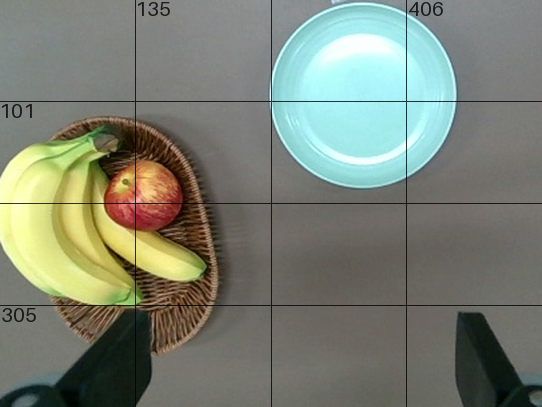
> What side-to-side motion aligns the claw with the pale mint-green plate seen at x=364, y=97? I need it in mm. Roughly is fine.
right 38 mm
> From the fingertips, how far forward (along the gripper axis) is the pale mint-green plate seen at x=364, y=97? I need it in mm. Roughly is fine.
412 mm
